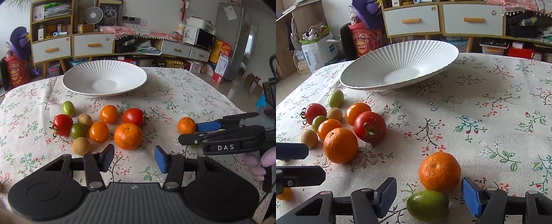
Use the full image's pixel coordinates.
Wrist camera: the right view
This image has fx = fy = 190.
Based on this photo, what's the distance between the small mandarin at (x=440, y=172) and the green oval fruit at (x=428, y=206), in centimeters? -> approx 3.0 centimeters
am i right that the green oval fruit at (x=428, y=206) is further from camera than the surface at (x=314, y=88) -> no
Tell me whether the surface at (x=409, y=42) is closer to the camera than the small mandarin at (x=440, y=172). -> no
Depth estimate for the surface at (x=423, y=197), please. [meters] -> The surface at (x=423, y=197) sits about 0.131 meters away.
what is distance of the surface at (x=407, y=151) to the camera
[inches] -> It's roughly 7.9 inches from the lens.
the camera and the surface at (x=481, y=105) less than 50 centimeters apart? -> yes
